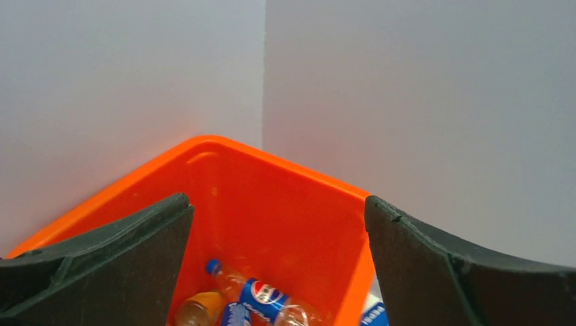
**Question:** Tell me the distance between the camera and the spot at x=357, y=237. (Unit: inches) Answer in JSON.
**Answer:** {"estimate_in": 15}

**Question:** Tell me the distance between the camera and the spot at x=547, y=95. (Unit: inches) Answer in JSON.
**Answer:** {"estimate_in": 14}

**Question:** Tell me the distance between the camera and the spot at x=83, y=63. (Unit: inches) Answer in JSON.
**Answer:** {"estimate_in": 11}

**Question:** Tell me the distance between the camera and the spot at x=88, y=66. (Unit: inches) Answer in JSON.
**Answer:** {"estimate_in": 11}

